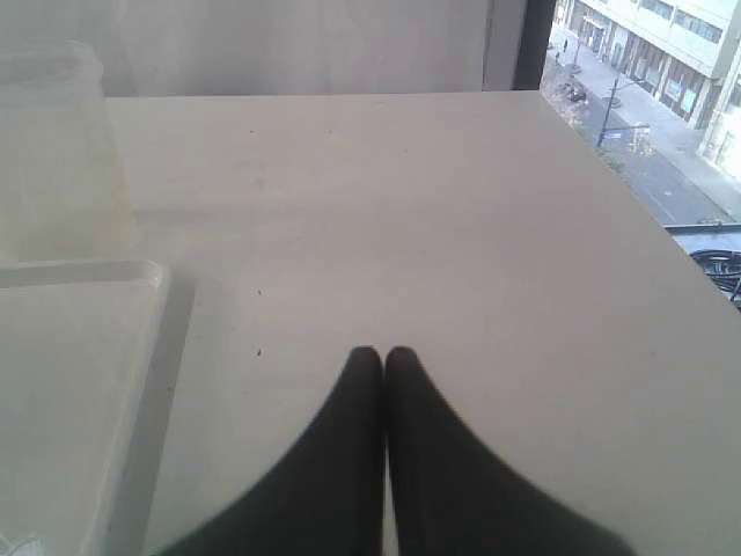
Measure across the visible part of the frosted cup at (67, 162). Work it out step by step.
Actual size ≈ 15.4 cm
Endpoints: (67, 44), (67, 258)
Size in pixels = 258 − 44 = 214 px
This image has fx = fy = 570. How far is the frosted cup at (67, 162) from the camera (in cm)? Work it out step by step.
Depth = focal length × actual size / size in pixels = 570 × 15.4 / 214 = 41.0 cm
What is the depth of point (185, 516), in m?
0.272
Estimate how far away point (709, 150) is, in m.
1.930
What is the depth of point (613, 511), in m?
0.277
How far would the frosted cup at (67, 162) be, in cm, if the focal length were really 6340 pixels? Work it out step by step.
Depth = focal length × actual size / size in pixels = 6340 × 15.4 / 214 = 456.2 cm
